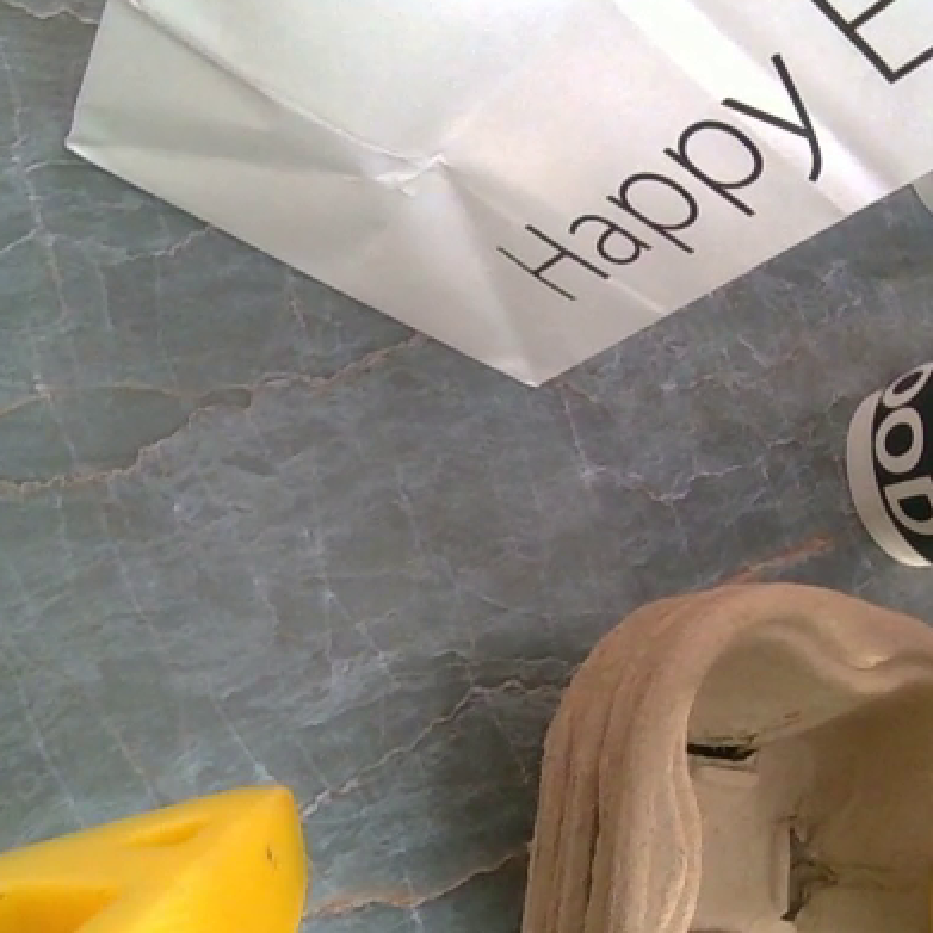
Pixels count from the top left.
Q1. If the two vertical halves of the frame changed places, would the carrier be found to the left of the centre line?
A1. yes

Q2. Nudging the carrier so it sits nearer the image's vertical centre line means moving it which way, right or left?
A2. left

